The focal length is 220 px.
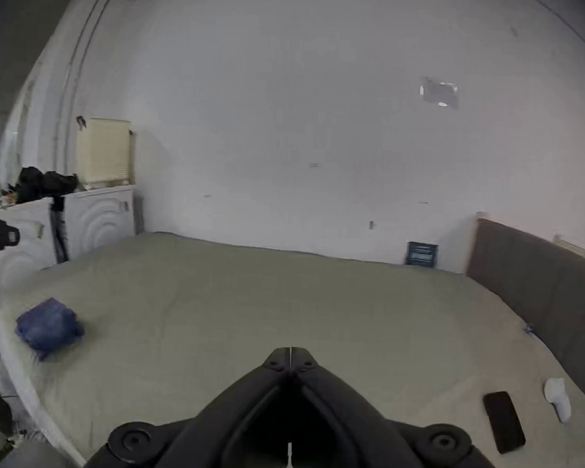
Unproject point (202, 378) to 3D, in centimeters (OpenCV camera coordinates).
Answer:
(-17.3, 27.2, 34.4)

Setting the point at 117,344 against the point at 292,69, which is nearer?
the point at 117,344

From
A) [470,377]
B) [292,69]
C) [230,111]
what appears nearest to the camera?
[470,377]

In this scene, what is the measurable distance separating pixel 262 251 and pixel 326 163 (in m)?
0.570

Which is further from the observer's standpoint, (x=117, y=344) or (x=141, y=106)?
(x=141, y=106)

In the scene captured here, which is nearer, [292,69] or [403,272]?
[403,272]

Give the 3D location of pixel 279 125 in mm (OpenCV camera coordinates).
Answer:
(-73, -596, 1150)

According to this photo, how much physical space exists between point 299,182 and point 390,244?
1.938 feet

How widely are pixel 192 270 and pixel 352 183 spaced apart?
2.851ft

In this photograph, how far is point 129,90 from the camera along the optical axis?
132.5 cm

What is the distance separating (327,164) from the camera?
1135mm

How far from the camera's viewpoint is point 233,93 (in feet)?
3.810

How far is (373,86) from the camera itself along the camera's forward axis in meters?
0.991

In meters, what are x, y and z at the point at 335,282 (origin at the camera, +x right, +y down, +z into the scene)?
(0.164, 0.183, 0.829)

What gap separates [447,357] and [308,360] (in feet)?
1.753

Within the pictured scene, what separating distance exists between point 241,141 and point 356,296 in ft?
3.382

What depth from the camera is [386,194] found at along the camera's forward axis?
1.096m

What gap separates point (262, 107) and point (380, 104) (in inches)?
25.33

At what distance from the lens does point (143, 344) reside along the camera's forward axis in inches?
15.62

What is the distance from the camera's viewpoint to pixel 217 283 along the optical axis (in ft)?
2.439

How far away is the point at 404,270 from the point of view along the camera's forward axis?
0.985 meters

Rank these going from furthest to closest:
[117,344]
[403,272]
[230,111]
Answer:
[230,111] → [403,272] → [117,344]

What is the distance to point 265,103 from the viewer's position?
113.7 centimetres
